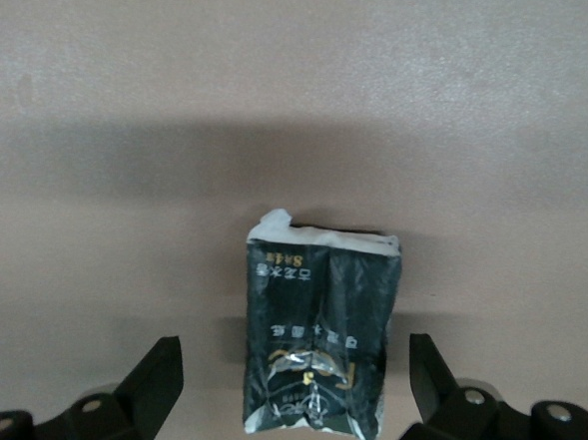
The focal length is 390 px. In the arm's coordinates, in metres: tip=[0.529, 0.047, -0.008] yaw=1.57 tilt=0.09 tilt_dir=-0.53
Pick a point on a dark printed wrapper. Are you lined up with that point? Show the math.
Dark printed wrapper: at (322, 335)
Spot straight below the gripper: (296, 342)
Offset right in the picture: about 0.013 m
Offset up in the picture: about 0.023 m
Picture right, in the arm's axes = (cos(yaw), sin(yaw)) = (cos(1.57), sin(1.57)) = (0.001, 1.000)
Picture up, in the arm's axes = (-sin(yaw), cos(yaw)) = (-1.000, 0.001)
Move = offset right * picture right + offset up * picture up = 0.013 * (0.001, 1.000) + 0.023 * (-1.000, 0.001) = (-0.023, 0.013) m
Goal = tip + move = (0.529, 0.047) + (-0.023, 0.013) = (0.506, 0.060) m
Distance to move = sqrt((-0.023)^2 + 0.013^2) = 0.026 m
Lined up (within 0.02 m)? 0.026 >= 0.02, so no
